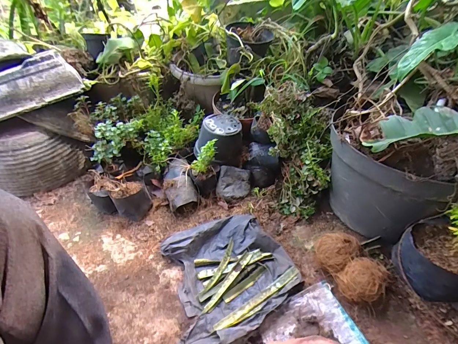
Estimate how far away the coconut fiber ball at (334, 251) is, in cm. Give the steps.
Edge pixels: (314, 250), (360, 250)
Real span ~ 11.7 cm
Span in the image = 360 - 314 = 46 px
Focal length ~ 260 px
Distance = focal length * real span / span in the image = 260 * 11.7 / 46 = 66.1 cm
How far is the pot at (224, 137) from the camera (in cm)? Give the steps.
Edge pixels: (220, 113), (220, 164)
Real span ~ 17.2 cm
Span in the image = 164 - 113 = 51 px
Distance = focal length * real span / span in the image = 260 * 17.2 / 51 = 87.7 cm
